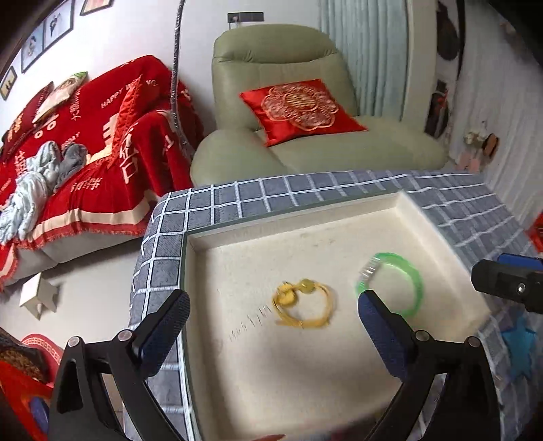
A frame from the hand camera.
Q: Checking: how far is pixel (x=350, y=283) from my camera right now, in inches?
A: 7.7 in.
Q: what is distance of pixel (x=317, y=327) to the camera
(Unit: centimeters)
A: 16.7 cm.
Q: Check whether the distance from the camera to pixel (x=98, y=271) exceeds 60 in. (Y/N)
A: N.
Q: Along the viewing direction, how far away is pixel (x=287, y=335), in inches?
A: 6.4 in.
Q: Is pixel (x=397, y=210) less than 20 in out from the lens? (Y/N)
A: Y.
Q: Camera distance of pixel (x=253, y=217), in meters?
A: 0.228 m.
